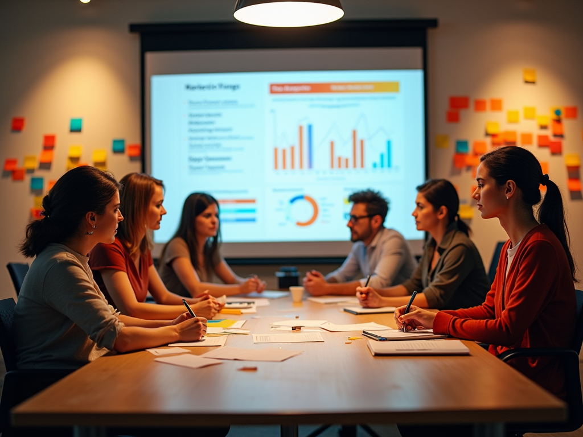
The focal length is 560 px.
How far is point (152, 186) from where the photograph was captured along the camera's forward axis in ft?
8.90

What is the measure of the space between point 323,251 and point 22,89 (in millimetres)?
2677

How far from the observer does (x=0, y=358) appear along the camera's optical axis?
4.28m

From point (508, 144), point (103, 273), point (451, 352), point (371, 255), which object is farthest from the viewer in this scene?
point (508, 144)

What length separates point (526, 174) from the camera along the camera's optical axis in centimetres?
198

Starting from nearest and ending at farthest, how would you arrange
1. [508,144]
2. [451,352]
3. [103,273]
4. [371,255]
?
[451,352], [103,273], [371,255], [508,144]

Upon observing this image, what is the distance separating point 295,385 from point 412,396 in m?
0.27

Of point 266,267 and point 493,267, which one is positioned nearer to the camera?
point 493,267

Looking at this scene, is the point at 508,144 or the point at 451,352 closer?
the point at 451,352

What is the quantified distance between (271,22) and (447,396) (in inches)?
76.0

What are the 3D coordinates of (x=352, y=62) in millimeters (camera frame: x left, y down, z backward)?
(-469, -1203, -4297)

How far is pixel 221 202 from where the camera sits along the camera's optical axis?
14.1 feet

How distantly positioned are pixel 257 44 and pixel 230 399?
3.56 m

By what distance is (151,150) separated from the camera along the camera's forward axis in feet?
14.1

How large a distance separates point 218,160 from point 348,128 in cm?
103

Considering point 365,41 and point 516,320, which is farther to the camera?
point 365,41

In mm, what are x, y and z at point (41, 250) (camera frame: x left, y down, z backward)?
(792, 102, -1765)

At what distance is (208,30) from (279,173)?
1222 millimetres

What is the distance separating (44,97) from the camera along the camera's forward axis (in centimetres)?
436

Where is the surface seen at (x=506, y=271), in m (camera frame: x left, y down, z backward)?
(-0.78, 0.19, -2.01)

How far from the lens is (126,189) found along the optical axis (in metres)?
2.63

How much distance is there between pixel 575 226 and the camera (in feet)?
14.2

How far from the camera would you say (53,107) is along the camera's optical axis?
171 inches
